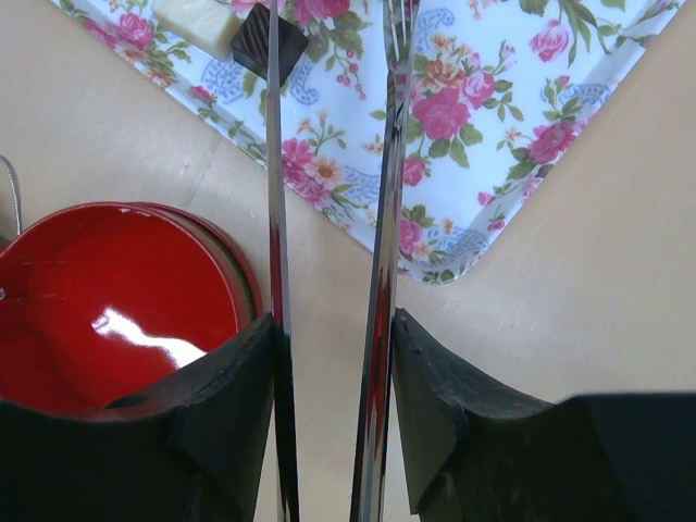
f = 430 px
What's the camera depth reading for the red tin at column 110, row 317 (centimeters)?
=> 21
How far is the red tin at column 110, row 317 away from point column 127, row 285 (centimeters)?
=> 2
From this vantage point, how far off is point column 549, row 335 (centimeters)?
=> 21
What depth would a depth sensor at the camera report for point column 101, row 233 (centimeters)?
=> 20
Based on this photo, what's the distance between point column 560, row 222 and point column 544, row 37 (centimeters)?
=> 9
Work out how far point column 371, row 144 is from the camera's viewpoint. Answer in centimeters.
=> 20
